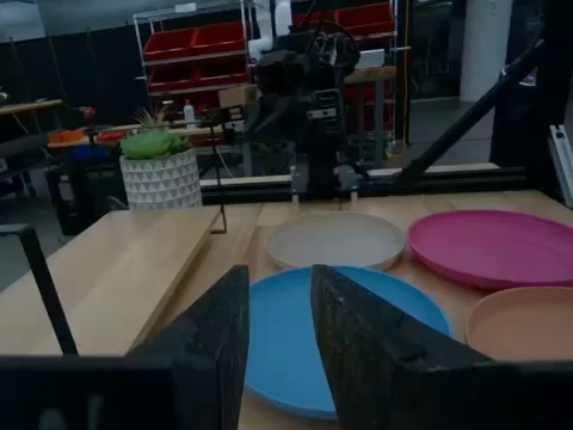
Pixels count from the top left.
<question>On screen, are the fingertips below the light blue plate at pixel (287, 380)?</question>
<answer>no</answer>
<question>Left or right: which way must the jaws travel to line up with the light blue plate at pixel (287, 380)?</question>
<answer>right</answer>
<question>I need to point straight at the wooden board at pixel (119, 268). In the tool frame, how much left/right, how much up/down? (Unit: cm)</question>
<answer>16.6 cm to the left, 15.5 cm down</answer>
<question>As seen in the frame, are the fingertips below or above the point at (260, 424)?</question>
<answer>above</answer>
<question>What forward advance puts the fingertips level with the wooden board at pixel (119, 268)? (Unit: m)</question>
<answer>approx. 0.310 m</answer>
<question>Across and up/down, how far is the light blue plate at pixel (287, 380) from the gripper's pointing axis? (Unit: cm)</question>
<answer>1.8 cm to the right, 17.4 cm down</answer>
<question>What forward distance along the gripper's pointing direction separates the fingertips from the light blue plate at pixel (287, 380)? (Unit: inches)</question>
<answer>approx. 6.0 in</answer>
